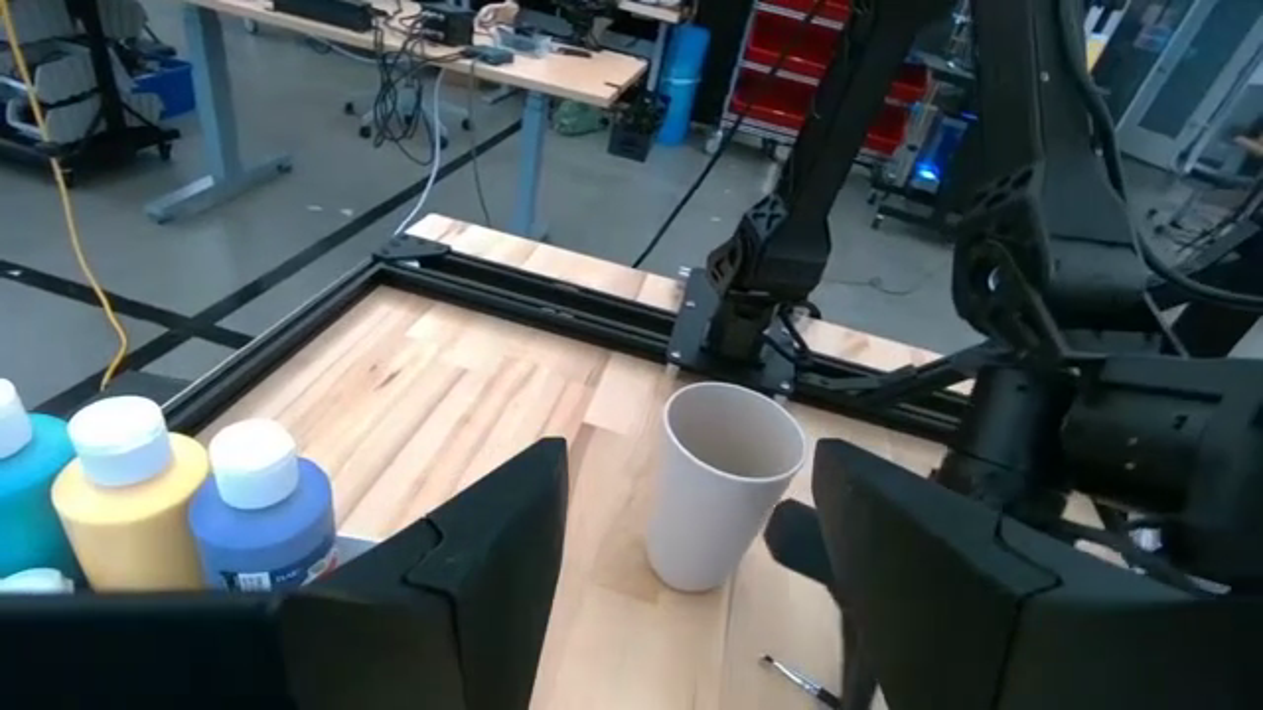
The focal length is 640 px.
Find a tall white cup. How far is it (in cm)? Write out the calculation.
Location: (735, 442)
Opposite edges: (714, 586), (740, 387)
Size in pixels = √((740 - 714)² + (586 - 387)²) = 201 px
Actual size ≈ 12.9 cm
Distance from the camera = focal length × actual size / size in pixels = 640 × 12.9 / 201 = 41.1 cm
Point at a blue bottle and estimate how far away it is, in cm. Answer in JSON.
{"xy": [261, 505], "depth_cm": 23.5}
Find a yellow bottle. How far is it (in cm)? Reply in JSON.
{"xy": [125, 486], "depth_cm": 23.4}
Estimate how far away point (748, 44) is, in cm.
393.2
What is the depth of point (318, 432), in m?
0.466
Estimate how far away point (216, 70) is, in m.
2.274
